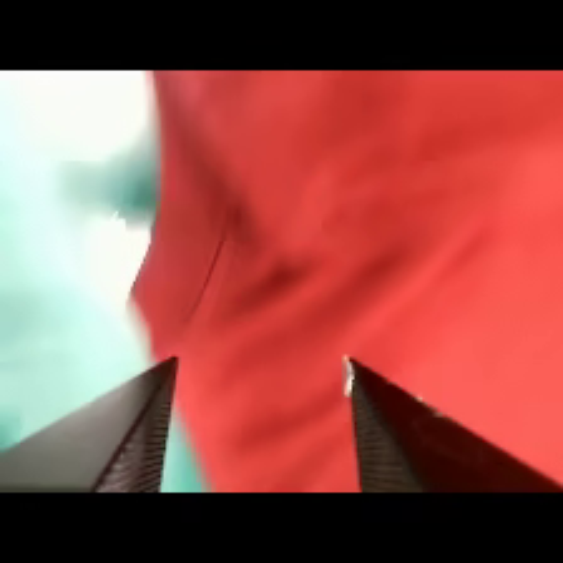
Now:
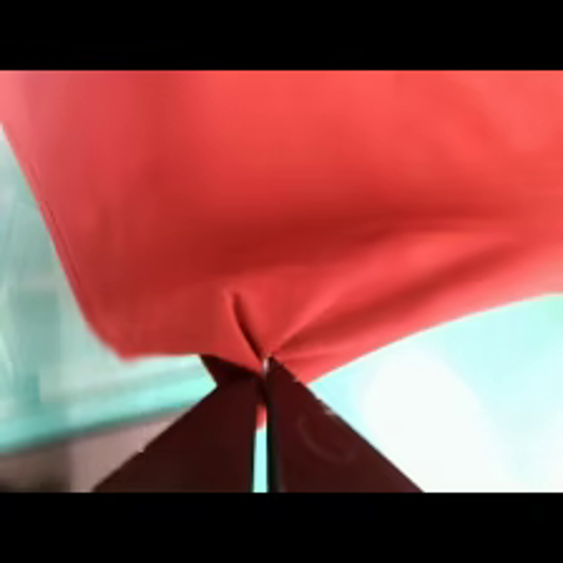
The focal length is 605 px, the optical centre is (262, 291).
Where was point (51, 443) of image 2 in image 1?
out of view
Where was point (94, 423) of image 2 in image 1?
out of view
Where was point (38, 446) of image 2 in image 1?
out of view
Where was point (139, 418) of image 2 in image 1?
out of view
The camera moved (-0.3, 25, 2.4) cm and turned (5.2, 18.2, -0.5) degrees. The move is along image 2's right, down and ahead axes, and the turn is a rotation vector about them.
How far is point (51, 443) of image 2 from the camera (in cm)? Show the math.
Match in image 1: out of view, so can't triangulate
Estimated depth ~ 31.2 cm
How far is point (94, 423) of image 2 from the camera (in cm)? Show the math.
Match in image 1: out of view, so can't triangulate
Estimated depth ~ 31.8 cm
